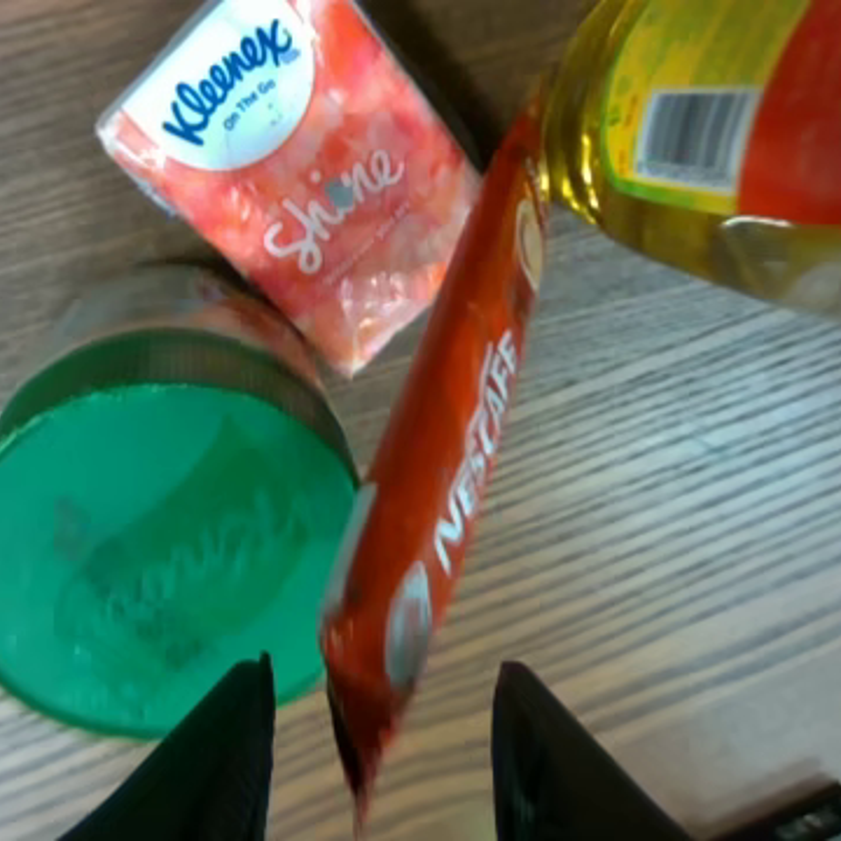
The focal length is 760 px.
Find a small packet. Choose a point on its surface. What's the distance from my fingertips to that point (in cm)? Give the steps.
Where the fingertips would meet: at (381, 697), depth: about 9.5 cm
Small packet: at (274, 129), depth: about 14.9 cm
Ahead = object depth - fingertip depth = 14.9 - 9.5 = 5.4 cm
Right of the fingertips: about -2.1 cm
Down from the fingertips: about -9.2 cm
Total distance = sqrt(ahead^2 + right^2 + down^2) = sqrt(5.4^2 + (-2.1)^2 + (-9.2)^2) = 10.9 cm
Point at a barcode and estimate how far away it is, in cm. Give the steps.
Location: (699, 120)
Opposite edges: (685, 185), (703, 89)
Size in pixels = sqrt((703 - 685)^2 + (185 - 89)^2) = 98 px
Actual size: about 1.6 cm
Depth = focal length * actual size / size in pixels = 760 * 1.6 / 98 = 12.4 cm
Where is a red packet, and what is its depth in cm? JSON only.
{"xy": [407, 538], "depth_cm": 9.0}
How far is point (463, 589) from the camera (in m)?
0.236
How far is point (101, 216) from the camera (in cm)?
17.2
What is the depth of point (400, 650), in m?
0.085
